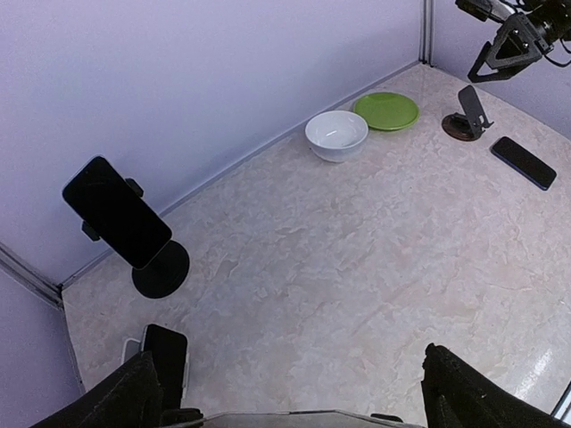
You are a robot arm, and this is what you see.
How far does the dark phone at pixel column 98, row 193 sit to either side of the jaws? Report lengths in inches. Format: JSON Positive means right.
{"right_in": -8.7}

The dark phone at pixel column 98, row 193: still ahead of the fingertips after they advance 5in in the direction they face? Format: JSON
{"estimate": true}

